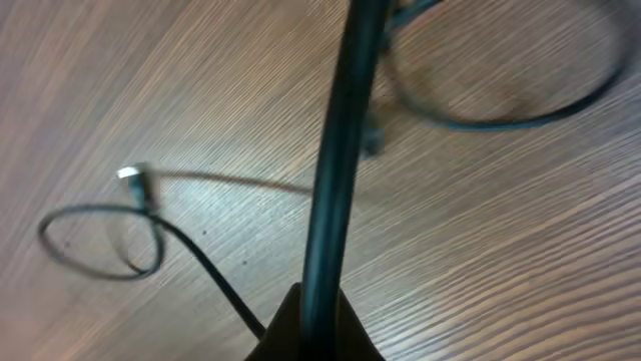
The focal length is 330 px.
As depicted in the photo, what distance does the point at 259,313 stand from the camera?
0.285 metres

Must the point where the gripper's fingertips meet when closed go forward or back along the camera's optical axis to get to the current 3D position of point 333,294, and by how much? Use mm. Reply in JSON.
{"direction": "back", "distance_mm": 27}

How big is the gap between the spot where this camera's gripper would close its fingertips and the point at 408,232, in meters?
0.149

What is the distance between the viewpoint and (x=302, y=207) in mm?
251

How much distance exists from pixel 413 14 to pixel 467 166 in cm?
10.1

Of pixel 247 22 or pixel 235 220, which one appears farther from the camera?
pixel 235 220

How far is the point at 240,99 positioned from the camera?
248 mm

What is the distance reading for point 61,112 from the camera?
31.1 cm

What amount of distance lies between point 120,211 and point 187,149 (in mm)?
107

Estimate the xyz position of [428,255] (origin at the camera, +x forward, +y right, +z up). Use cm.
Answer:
(22.8, 7.8, -5.3)

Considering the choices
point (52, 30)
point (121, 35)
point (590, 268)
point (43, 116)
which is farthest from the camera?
point (43, 116)

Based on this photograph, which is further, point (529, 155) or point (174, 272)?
point (174, 272)

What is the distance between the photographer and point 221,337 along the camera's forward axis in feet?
1.003

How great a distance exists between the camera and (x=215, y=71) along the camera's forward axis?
0.250 metres

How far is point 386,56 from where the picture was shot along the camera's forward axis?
0.688 ft

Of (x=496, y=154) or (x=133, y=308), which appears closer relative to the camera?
(x=496, y=154)

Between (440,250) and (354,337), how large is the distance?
18.1cm

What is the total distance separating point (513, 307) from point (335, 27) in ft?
0.731

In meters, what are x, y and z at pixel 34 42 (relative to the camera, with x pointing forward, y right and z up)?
(0.303, -0.266, 0.129)

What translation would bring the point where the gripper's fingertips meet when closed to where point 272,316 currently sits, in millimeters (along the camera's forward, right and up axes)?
(187, -38, -84)

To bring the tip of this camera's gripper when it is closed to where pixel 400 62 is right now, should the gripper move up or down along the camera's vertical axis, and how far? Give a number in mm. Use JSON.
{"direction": "up", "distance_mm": 110}

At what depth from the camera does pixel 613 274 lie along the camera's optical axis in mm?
195

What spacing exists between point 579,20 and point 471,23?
0.054m

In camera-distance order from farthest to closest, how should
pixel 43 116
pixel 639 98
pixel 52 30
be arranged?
pixel 43 116 > pixel 52 30 > pixel 639 98

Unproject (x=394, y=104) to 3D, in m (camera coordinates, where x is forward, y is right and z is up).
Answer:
(0.214, 0.051, 0.049)

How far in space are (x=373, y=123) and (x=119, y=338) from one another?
1.174 feet

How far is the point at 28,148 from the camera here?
0.337 metres
